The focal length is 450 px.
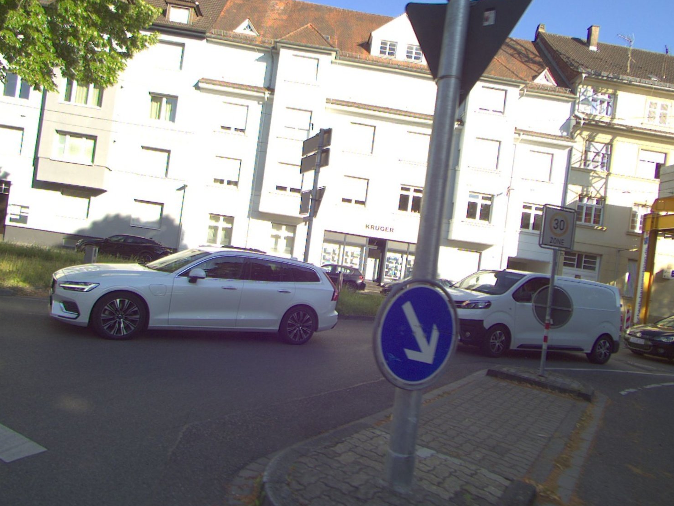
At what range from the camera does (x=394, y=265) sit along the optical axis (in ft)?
92.7

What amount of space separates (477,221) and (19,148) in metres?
27.6

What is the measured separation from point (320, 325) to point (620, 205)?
28.4 m

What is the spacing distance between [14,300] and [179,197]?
1963cm

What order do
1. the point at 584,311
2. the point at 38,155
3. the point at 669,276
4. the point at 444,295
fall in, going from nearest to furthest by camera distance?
the point at 444,295
the point at 584,311
the point at 38,155
the point at 669,276

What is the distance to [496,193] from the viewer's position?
1090 inches

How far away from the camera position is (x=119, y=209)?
26.4 m

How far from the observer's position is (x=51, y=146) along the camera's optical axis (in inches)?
994

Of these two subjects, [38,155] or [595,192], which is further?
[595,192]

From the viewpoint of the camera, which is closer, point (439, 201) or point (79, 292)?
point (79, 292)

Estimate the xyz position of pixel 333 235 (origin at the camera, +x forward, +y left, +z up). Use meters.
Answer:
(27.78, 0.25, 1.04)

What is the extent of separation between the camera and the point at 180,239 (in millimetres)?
26456

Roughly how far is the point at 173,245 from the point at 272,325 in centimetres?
2106

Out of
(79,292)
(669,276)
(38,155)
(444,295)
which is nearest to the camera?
(444,295)

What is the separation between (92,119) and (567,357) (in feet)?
86.0

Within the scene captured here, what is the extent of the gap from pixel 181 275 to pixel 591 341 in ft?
30.0

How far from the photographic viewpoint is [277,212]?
86.8 feet

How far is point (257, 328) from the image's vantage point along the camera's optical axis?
23.9 ft

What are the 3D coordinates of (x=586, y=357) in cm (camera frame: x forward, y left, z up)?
(1150, -626, -252)

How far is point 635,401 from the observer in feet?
23.1

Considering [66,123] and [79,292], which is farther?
[66,123]

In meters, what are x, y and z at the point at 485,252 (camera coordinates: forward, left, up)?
(28.47, -9.24, 0.06)

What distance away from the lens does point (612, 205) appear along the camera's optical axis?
96.0ft
